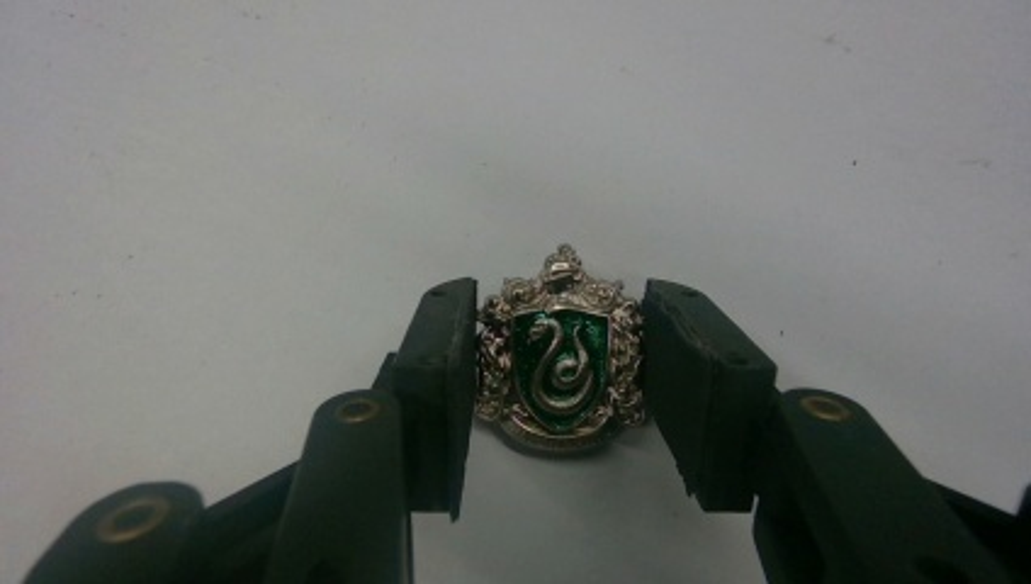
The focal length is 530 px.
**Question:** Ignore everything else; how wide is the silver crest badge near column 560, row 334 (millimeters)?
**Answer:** The span of the silver crest badge near column 560, row 334 from edge to edge is 27 mm.

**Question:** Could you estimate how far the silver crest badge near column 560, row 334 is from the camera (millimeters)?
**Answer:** Along the camera's viewing axis, the silver crest badge near column 560, row 334 is 85 mm out.

